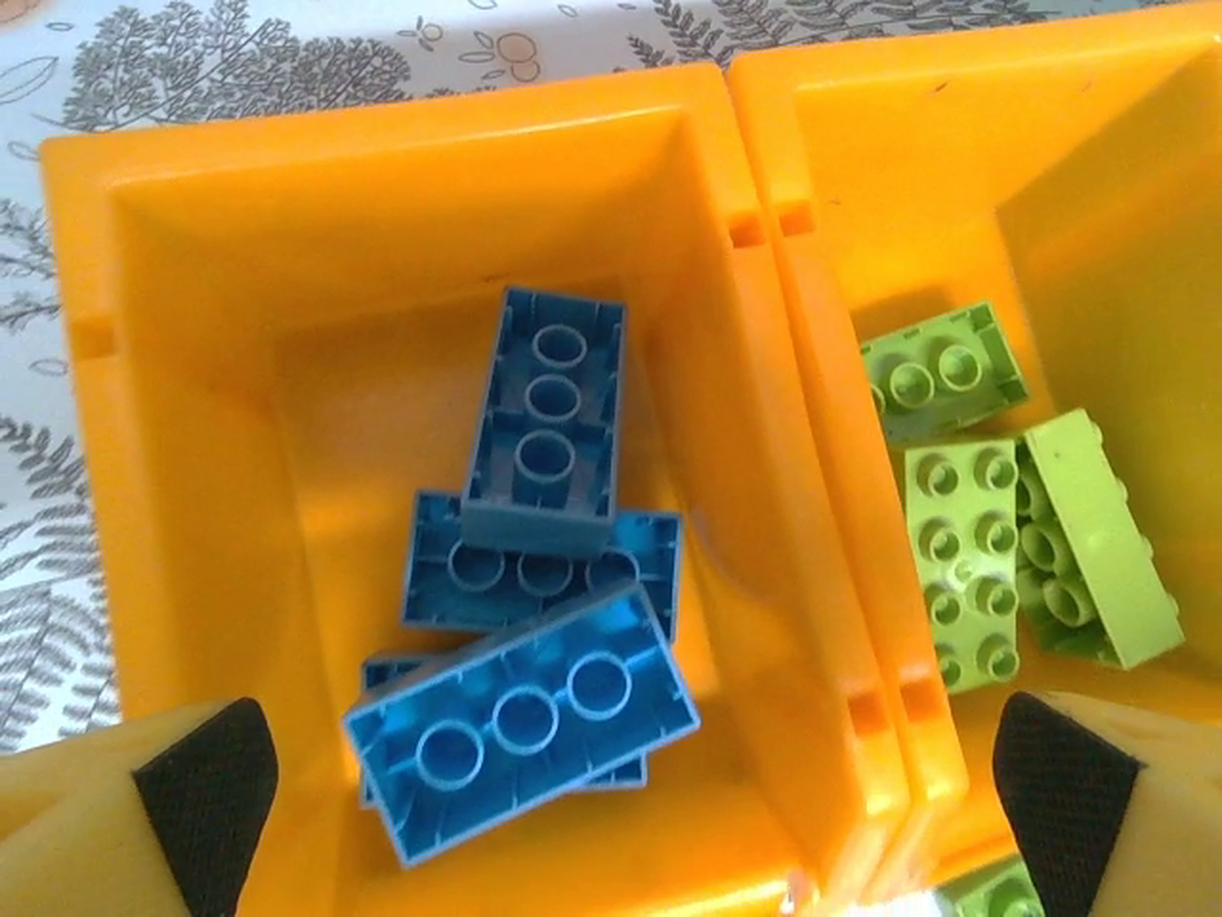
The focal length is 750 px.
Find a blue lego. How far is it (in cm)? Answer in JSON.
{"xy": [499, 726], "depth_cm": 14.5}
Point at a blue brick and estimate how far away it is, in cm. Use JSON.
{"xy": [541, 482], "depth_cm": 15.7}
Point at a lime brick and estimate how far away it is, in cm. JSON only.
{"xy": [957, 486], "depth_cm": 17.9}
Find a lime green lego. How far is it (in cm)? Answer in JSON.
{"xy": [1096, 602], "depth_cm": 18.3}
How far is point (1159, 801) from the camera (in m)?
0.07
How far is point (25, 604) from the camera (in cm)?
18.1
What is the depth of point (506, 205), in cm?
15.7
